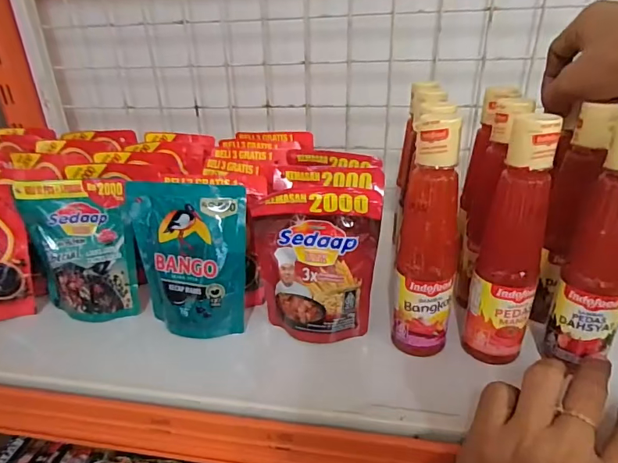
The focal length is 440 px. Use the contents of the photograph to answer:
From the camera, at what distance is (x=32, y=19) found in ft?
1.900

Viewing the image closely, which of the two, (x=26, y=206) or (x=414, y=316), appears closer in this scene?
(x=414, y=316)

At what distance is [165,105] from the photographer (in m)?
0.631

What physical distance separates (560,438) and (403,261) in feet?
0.428

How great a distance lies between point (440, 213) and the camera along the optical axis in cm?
27.3

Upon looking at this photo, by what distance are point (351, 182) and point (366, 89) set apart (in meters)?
0.258

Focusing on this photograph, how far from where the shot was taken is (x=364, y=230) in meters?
0.310

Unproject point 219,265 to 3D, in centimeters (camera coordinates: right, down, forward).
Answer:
(-6.6, 2.5, 32.3)

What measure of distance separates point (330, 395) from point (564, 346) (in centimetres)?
15.8

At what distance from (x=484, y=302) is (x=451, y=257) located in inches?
1.53

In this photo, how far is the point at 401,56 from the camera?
555mm

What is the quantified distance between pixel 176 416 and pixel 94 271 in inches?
5.72

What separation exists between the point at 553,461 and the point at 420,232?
0.457 ft

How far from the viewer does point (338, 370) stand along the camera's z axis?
306 mm

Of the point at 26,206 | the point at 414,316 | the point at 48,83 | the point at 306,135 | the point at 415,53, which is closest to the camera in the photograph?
the point at 414,316

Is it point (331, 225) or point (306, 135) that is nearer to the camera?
point (331, 225)

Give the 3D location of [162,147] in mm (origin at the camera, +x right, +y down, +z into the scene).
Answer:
(-156, -88, 472)

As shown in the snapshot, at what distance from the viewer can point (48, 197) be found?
0.341 metres

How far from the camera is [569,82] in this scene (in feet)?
0.953

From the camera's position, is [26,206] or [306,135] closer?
[26,206]

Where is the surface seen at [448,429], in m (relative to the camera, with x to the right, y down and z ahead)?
(0.082, 0.117, 0.256)

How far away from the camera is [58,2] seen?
0.575 m

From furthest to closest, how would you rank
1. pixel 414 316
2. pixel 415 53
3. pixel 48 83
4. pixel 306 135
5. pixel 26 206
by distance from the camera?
pixel 48 83 → pixel 415 53 → pixel 306 135 → pixel 26 206 → pixel 414 316
